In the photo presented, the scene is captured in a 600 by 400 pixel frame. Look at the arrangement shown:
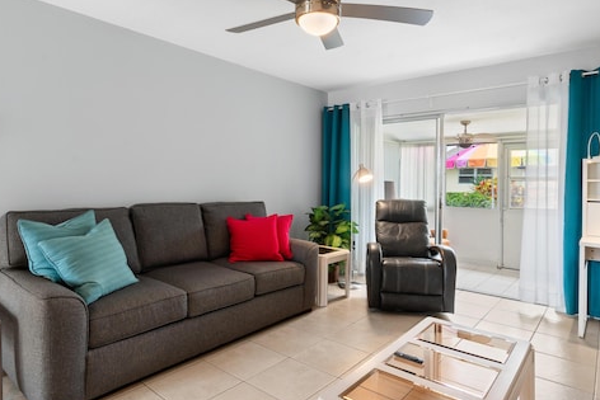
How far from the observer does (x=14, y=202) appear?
2.53 meters

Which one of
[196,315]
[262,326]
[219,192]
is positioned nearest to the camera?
[196,315]

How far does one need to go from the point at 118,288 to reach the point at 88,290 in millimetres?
214

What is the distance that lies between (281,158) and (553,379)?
3.27 meters

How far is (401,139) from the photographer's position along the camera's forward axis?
5.18 metres

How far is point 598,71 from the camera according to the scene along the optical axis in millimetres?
3173

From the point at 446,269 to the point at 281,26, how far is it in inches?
97.3

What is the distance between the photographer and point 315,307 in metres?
3.56

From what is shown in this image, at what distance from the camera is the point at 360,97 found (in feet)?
15.8

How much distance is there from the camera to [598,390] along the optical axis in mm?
2166

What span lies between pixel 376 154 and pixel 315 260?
6.12 ft

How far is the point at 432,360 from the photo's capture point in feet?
5.87

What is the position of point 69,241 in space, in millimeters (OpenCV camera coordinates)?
(-1355, 246, 2215)

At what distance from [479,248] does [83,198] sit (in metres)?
5.01

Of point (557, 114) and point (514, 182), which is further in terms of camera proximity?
point (514, 182)

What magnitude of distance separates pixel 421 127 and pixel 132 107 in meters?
3.38

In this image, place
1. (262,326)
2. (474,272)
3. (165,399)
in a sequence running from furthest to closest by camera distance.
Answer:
(474,272)
(262,326)
(165,399)

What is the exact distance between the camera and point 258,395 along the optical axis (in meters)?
2.13

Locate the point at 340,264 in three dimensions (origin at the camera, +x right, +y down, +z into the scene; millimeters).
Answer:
(501, 805, 4617)

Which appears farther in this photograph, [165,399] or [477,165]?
[477,165]

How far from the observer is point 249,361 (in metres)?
2.53

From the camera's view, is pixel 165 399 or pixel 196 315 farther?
pixel 196 315

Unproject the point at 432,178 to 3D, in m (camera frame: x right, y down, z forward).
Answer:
(1.72, -0.28, 4.76)
